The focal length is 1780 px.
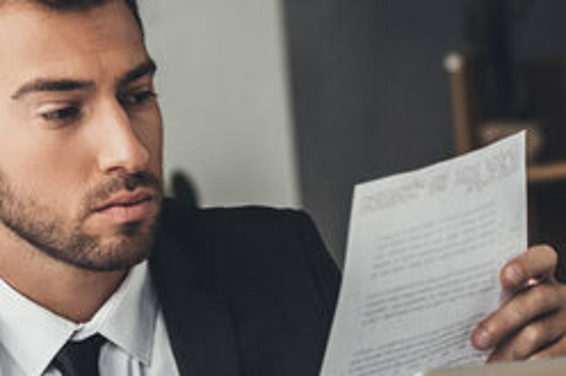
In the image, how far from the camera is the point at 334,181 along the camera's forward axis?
430 cm

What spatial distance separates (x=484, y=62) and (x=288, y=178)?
61 centimetres

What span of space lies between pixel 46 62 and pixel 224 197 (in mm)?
2154

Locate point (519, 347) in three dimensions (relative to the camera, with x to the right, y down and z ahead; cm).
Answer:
(19, 13, 148)

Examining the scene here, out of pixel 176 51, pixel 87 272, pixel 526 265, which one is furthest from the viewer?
pixel 176 51

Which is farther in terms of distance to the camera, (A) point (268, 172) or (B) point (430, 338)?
(A) point (268, 172)

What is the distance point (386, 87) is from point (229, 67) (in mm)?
621

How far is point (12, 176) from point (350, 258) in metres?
0.53

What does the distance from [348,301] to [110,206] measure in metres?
0.41

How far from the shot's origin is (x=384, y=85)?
4465 mm

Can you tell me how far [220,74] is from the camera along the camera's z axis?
3961 millimetres

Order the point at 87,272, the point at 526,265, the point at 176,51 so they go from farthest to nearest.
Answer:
1. the point at 176,51
2. the point at 87,272
3. the point at 526,265

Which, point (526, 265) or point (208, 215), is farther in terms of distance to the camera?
point (208, 215)

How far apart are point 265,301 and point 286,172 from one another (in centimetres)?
212

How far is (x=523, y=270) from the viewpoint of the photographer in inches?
55.2

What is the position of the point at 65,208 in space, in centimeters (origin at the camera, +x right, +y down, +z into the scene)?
(-22, 2, 177)

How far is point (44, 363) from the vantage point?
1.78 metres

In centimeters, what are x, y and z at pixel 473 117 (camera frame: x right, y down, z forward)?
(44, -16, 421)

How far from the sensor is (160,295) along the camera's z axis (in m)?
1.87

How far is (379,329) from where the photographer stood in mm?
1408

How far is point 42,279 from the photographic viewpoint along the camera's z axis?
1842mm

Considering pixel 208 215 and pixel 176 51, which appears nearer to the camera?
pixel 208 215

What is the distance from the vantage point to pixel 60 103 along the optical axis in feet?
5.82
